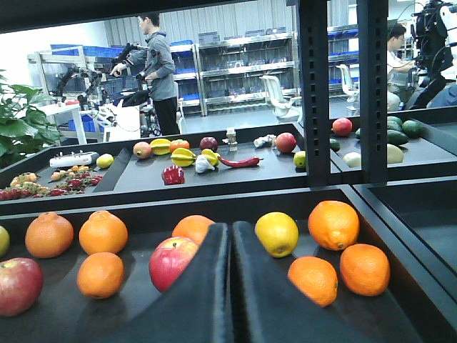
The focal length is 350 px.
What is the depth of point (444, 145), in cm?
119.9
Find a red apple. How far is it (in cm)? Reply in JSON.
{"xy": [21, 274], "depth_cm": 58.7}
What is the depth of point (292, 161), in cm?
126.9
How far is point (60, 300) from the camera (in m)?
0.620
